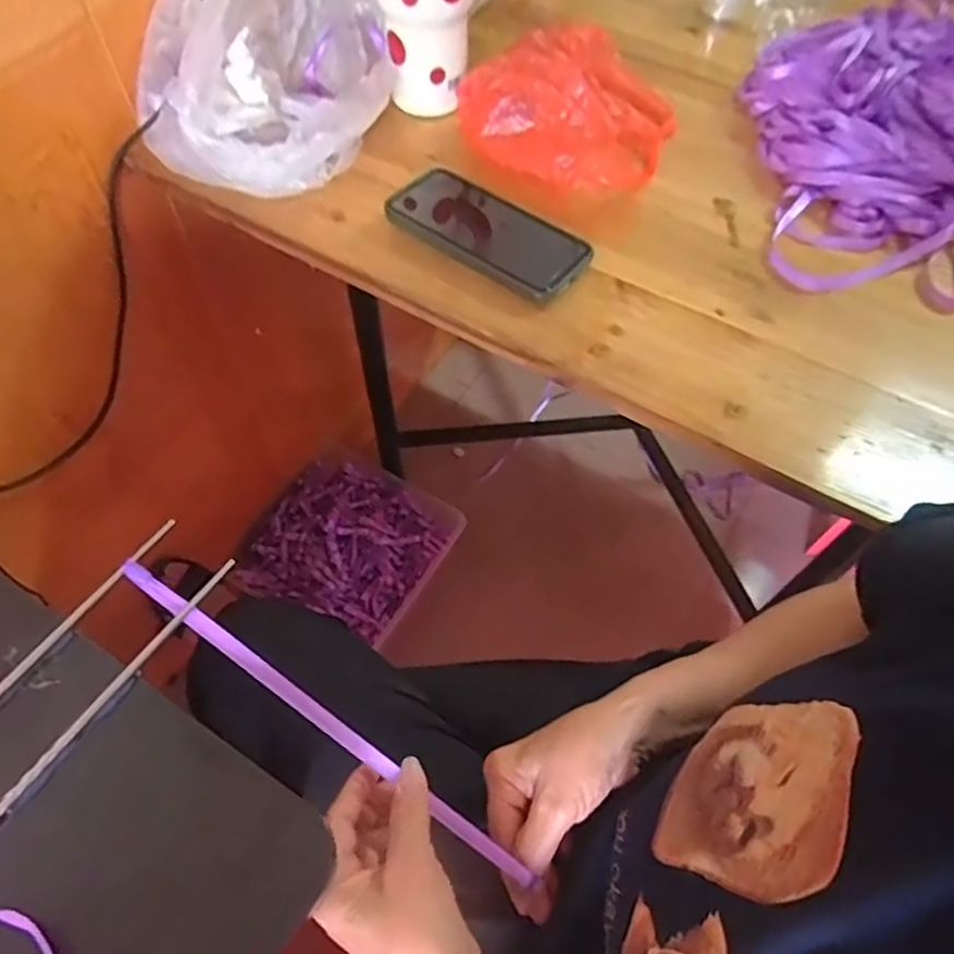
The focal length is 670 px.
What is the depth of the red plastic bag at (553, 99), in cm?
58.8
